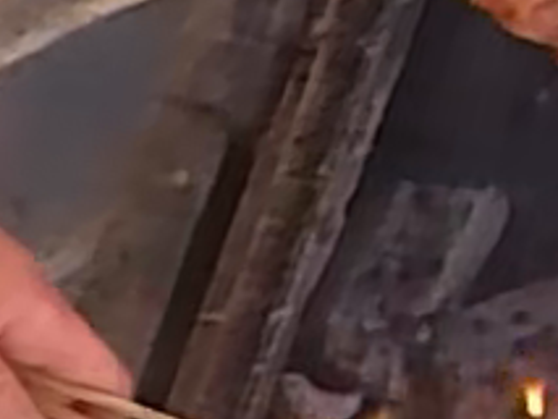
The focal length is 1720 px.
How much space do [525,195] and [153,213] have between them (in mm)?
243

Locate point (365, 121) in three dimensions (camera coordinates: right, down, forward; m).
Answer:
(0.025, -0.026, 0.505)

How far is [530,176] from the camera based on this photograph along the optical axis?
1.882ft

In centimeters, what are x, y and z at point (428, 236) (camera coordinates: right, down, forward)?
(4.7, 0.9, 55.2)

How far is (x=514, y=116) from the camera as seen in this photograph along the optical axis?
1.891 ft

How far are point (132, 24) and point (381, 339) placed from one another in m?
0.80

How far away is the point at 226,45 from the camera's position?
792 mm

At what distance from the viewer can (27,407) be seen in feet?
1.47

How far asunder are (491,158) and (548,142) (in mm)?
19

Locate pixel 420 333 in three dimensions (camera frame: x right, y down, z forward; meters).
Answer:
(0.043, 0.038, 0.533)

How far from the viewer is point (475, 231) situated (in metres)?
0.55

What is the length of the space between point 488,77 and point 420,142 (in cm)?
3.1

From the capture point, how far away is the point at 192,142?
766 mm

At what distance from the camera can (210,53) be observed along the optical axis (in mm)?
799

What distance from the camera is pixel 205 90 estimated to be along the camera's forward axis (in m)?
0.79

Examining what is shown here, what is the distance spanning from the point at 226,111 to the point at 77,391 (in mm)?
319

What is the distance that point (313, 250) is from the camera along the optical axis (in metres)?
0.49
